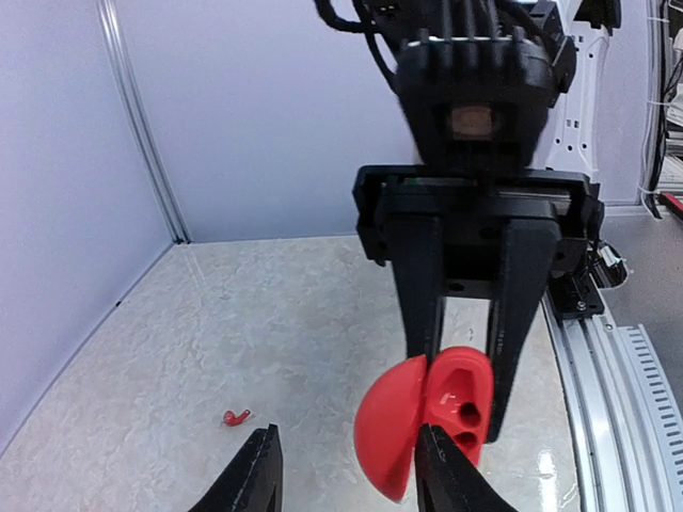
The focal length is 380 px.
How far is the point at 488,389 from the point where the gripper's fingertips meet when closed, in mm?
44

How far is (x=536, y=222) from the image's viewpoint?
0.119 meters

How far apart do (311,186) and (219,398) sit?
1.492 feet

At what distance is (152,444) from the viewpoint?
1.174 feet

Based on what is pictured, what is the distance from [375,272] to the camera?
57.0 cm

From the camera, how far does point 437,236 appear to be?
0.427 ft

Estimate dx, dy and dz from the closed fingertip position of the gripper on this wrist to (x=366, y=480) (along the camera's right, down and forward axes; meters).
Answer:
(0.020, 0.151, 0.204)

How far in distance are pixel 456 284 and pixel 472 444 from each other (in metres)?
0.080

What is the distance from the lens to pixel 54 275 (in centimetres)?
52.2

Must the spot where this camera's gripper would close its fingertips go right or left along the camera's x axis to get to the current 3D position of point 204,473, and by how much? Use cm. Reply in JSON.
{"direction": "left", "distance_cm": 14.2}

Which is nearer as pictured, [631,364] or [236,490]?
[236,490]

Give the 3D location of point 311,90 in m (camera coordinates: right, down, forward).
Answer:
(-0.056, -0.297, 0.628)

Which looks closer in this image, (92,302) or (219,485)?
(219,485)

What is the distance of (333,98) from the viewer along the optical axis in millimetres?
630

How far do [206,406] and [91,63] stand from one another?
67.8cm

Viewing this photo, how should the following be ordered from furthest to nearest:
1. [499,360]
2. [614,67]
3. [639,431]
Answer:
[614,67], [639,431], [499,360]

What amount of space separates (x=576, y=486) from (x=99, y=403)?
0.567m

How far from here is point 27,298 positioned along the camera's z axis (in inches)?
18.20

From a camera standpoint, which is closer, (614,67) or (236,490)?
(236,490)

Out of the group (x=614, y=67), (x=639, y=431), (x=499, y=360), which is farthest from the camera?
(x=614, y=67)

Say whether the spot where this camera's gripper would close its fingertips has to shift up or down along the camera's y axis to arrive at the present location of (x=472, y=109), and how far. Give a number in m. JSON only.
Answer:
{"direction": "up", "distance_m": 0.084}

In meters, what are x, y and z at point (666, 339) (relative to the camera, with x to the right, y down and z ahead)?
(0.389, 0.100, 0.328)

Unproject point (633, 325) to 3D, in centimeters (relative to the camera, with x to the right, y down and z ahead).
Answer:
(35.6, 8.5, 36.2)

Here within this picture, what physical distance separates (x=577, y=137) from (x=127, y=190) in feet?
2.618

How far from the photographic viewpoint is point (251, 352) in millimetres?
468

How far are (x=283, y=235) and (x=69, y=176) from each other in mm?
462

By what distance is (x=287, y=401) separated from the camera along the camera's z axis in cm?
39.3
